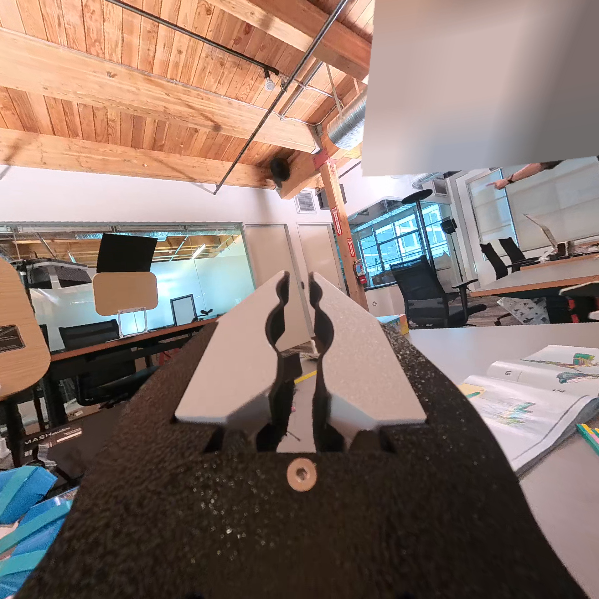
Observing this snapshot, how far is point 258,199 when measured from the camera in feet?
15.430

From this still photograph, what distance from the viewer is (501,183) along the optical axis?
3324 millimetres

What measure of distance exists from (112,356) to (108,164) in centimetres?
316.1

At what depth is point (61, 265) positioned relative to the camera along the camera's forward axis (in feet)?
4.311

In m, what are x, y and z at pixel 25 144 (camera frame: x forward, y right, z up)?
(2.869, -3.125, 1.767)

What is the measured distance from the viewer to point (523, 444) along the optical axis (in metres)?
0.241

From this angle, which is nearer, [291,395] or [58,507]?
[58,507]

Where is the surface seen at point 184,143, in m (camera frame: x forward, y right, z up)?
(3.646, -1.663, 2.258)

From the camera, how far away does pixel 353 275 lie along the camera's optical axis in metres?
3.975

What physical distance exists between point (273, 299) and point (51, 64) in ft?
11.507

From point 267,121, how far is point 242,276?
7.627 feet

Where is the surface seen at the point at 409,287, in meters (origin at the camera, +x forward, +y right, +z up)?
(2.362, 1.026, 0.112)

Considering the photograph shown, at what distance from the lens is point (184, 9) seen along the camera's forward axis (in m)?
2.112

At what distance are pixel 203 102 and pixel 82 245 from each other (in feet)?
7.809

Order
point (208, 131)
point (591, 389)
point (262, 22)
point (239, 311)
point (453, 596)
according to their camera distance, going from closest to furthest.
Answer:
point (453, 596) → point (239, 311) → point (591, 389) → point (262, 22) → point (208, 131)

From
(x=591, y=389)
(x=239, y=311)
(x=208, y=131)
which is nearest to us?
(x=239, y=311)

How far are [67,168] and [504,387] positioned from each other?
447.6 centimetres

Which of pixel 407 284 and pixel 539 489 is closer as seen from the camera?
pixel 539 489

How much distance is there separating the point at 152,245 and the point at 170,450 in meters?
1.710

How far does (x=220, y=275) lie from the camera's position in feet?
13.744

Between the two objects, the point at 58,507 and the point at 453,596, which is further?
the point at 58,507

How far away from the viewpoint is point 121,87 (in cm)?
241.2

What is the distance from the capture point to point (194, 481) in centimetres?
4.9
